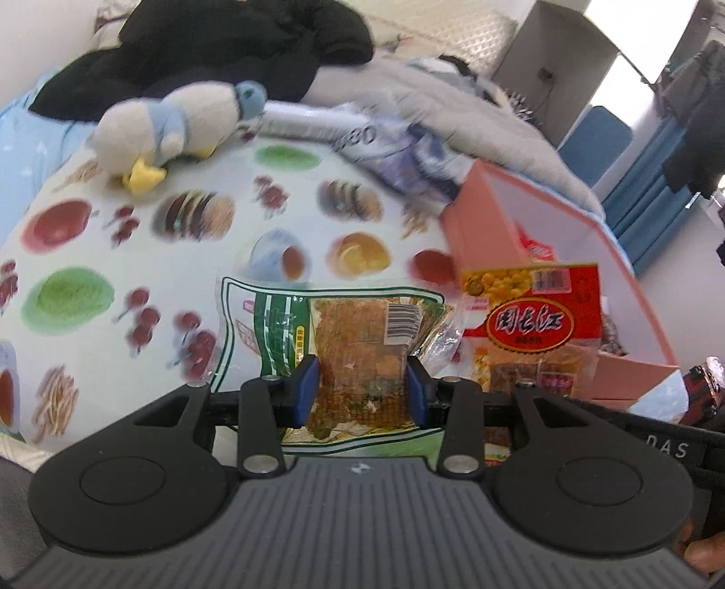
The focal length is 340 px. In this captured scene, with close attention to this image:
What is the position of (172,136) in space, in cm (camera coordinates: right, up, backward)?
(-22.7, 17.9, -33.3)

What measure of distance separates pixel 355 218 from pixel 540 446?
426mm

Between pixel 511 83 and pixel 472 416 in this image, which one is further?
pixel 511 83

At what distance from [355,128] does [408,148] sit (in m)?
0.115

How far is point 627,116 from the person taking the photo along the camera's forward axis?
1.457 m

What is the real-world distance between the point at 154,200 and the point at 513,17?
221.8 cm

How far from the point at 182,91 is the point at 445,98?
0.726 m

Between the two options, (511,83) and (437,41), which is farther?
(511,83)

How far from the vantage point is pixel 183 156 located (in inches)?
16.96

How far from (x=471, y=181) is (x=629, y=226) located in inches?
87.31

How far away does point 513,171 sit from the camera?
820 mm

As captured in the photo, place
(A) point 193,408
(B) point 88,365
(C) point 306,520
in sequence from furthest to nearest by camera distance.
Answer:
(B) point 88,365, (A) point 193,408, (C) point 306,520

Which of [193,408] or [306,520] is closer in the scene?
[306,520]

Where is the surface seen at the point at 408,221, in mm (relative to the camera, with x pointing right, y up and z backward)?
(71, 97, -505)

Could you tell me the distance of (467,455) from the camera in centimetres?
6.2

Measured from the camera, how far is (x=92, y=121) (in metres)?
0.413

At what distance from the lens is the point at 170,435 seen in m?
0.062

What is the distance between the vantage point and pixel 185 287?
0.302 m

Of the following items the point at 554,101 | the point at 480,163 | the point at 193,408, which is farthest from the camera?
the point at 554,101

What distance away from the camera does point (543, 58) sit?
5.237ft

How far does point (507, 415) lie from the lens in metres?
0.087

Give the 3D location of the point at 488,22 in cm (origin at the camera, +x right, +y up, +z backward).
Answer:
(74.6, 155.0, -144.6)

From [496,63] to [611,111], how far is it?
764mm
